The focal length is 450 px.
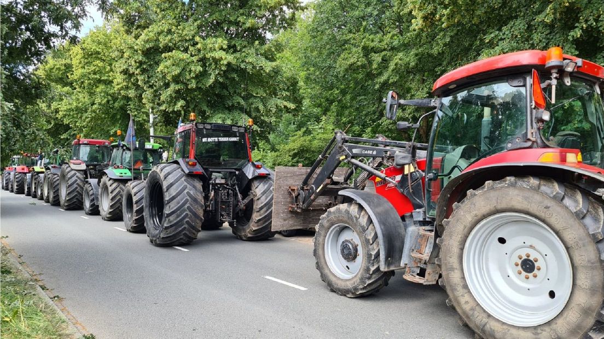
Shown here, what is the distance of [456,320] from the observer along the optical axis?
4562 mm

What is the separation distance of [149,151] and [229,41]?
4.65 m

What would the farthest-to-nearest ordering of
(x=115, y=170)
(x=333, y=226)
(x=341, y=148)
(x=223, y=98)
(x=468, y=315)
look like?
(x=223, y=98) > (x=115, y=170) > (x=341, y=148) > (x=333, y=226) > (x=468, y=315)

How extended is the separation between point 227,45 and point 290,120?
13.0 meters

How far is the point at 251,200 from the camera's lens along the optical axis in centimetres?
951

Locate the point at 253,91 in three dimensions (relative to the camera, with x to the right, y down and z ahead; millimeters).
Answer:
(-1701, -2738, 15656)

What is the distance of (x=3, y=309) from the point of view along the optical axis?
4297 millimetres

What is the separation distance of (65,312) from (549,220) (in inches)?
190

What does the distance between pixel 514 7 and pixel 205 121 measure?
10.2 metres

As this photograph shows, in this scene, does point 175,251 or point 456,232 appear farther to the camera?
point 175,251

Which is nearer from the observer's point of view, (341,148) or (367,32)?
(341,148)

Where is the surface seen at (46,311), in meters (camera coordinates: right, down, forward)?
(-2.65, 1.48, 4.63)

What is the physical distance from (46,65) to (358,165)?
17.9 feet

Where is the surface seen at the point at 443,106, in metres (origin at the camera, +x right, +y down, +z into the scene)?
(1.49, -0.66, 4.68)

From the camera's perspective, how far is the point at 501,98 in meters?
4.11

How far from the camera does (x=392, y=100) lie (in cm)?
484

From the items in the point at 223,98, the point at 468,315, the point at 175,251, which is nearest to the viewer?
the point at 468,315

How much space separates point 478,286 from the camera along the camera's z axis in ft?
12.6

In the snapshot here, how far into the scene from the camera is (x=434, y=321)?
14.9 feet

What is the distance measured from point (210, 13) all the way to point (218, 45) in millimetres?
1933

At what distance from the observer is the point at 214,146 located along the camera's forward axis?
9.75 meters

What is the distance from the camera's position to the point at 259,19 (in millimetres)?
15930
